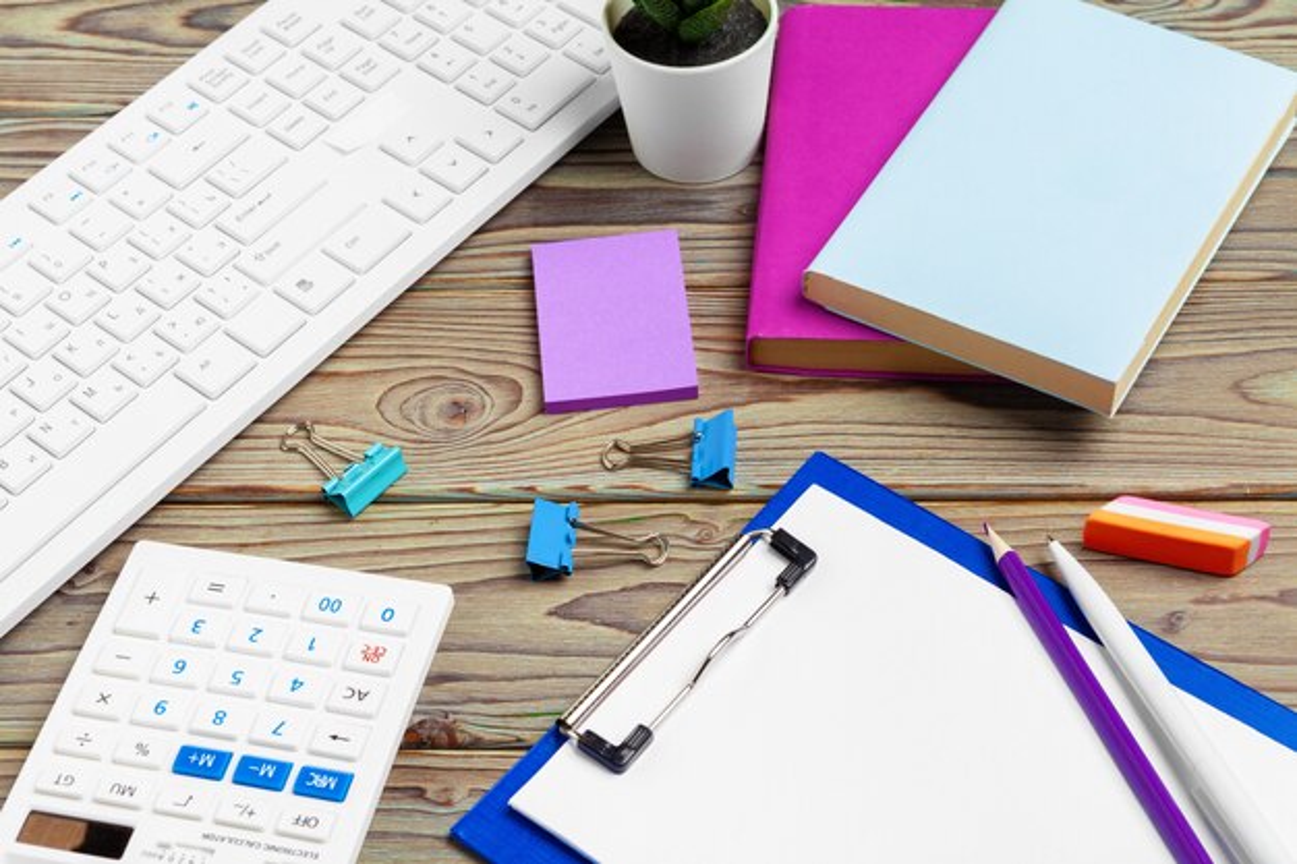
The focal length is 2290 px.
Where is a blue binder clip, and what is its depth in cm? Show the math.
Location: (564, 541)
Opposite edges: (527, 537), (670, 550)
Size in the image = √((670 - 527)² + (550 - 537)²) = 144 px
Actual size ≈ 4.5 cm
Distance = focal length · actual size / size in the image = 2290 · 4.5 / 144 = 71.6 cm
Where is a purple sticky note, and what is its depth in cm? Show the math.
Location: (614, 322)
Opposite edges: (601, 237), (626, 402)
Size in the image = √((626 - 601)² + (402 - 237)²) = 167 px
Actual size ≈ 5.7 cm
Distance = focal length · actual size / size in the image = 2290 · 5.7 / 167 = 78.2 cm
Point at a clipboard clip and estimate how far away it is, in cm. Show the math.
Location: (661, 628)
Opposite edges: (581, 751), (792, 535)
Size in the image = √((792 - 581)² + (751 - 535)²) = 302 px
Actual size ≈ 9.0 cm
Distance = focal length · actual size / size in the image = 2290 · 9.0 / 302 = 68.2 cm
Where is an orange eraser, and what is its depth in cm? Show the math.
Location: (1175, 535)
Opposite edges: (1086, 523), (1264, 548)
Size in the image = √((1264 - 1086)² + (548 - 523)²) = 180 px
Actual size ≈ 5.5 cm
Distance = focal length · actual size / size in the image = 2290 · 5.5 / 180 = 70.0 cm
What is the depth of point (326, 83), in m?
0.84
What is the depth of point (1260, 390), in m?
0.75
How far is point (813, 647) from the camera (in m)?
0.69
